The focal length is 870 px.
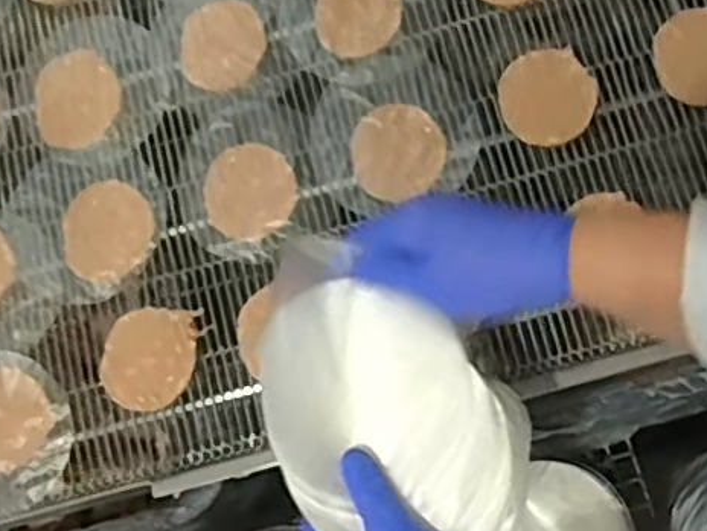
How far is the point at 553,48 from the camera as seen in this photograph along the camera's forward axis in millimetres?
628

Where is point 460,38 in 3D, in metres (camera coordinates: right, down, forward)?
(0.080, -0.167, 0.648)

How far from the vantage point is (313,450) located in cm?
46.8

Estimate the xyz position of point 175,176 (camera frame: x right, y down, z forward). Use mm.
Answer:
(-130, -65, 653)

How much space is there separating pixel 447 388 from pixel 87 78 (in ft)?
1.291

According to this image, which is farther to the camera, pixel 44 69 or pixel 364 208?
pixel 44 69

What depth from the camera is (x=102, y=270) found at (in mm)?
639

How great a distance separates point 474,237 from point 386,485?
0.144 metres

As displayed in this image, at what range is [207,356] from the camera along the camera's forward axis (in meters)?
0.616

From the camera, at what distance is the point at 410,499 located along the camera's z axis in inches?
18.50

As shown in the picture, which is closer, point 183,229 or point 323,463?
point 323,463

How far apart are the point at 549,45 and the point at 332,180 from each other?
0.186 m

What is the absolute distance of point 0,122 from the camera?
2.248 feet

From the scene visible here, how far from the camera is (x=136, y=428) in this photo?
61.7 cm

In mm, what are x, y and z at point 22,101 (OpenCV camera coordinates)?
(-253, -125, 689)

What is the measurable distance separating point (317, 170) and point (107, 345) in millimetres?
196

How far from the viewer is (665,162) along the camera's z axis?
0.598 metres

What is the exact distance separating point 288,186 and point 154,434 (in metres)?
0.199

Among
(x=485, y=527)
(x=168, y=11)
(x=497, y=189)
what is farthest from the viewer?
(x=168, y=11)

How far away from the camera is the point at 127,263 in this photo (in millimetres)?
639

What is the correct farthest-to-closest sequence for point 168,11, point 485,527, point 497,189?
point 168,11 → point 497,189 → point 485,527

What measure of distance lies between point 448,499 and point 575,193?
0.829 ft

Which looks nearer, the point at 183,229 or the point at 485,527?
the point at 485,527
